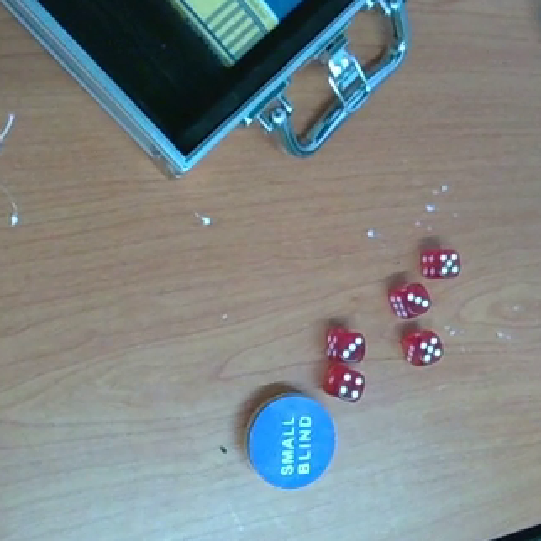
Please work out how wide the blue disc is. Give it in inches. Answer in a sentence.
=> The width across the blue disc works out to 1.8 in.
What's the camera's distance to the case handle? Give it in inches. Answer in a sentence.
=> By my estimate, the case handle is 13.5 in from the camera.
